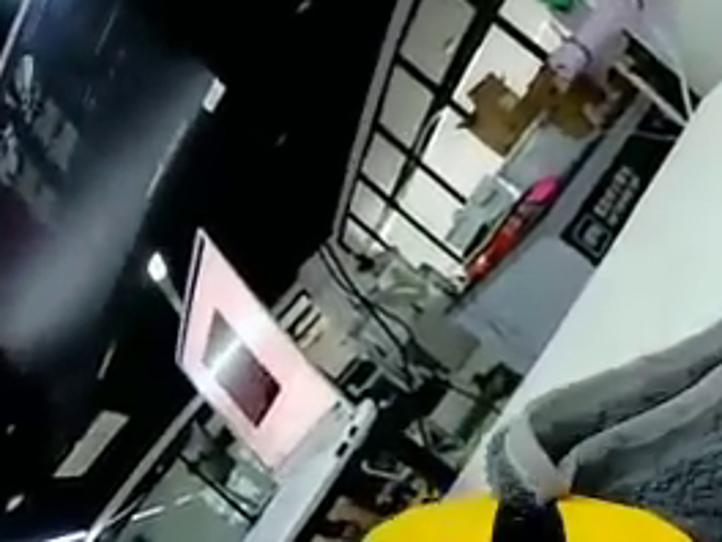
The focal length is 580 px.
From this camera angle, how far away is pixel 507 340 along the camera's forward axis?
2.805 metres

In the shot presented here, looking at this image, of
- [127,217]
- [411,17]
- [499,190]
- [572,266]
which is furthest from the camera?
[411,17]

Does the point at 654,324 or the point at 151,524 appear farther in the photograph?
the point at 151,524

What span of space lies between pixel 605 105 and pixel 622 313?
2.316 metres

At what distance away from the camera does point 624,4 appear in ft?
6.311

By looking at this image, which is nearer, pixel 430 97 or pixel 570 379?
pixel 570 379

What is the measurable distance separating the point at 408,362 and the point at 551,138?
2492mm

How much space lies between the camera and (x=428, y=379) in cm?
452.3

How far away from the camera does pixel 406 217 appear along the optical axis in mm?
6394

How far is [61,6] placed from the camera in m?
0.574

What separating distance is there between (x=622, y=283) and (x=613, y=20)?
1809 mm

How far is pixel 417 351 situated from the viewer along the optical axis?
4595mm

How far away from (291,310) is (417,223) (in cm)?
171.9

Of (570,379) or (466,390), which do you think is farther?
(466,390)

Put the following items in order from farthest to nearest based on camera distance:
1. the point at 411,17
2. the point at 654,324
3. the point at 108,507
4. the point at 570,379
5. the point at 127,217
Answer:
the point at 108,507 > the point at 411,17 > the point at 127,217 > the point at 570,379 > the point at 654,324

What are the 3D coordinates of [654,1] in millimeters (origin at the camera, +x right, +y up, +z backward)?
(1268, 1224, -2134)

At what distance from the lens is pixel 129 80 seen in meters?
0.565

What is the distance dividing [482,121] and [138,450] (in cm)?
554.7

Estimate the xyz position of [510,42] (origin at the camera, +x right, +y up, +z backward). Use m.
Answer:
(0.999, 1.615, -3.738)

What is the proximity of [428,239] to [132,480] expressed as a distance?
4465 millimetres

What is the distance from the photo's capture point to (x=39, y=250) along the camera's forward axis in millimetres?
696

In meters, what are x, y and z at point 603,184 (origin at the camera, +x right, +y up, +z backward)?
(0.986, 0.352, -2.195)

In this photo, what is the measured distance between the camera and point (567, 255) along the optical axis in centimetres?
212.3
